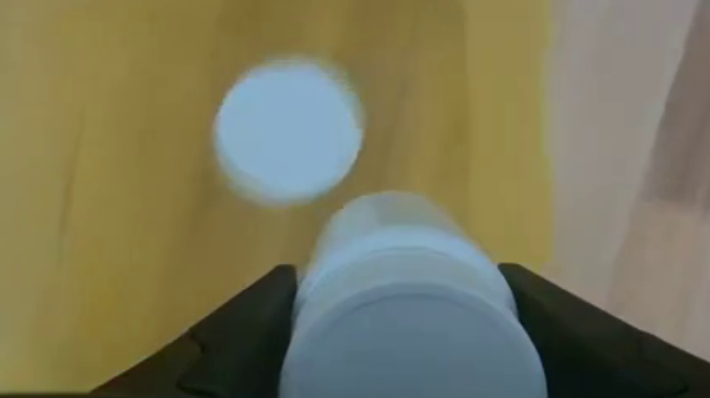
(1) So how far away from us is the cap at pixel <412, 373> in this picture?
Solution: around 7.3 cm
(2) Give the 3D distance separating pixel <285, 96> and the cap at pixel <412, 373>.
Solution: around 8.6 cm
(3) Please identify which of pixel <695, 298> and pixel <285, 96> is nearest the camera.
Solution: pixel <285, 96>
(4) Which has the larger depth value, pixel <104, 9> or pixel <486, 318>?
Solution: pixel <104, 9>
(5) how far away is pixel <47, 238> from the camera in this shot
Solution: around 22.0 cm
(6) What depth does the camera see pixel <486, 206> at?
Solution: around 21.4 cm
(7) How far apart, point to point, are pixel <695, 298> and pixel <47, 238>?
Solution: around 26.3 cm
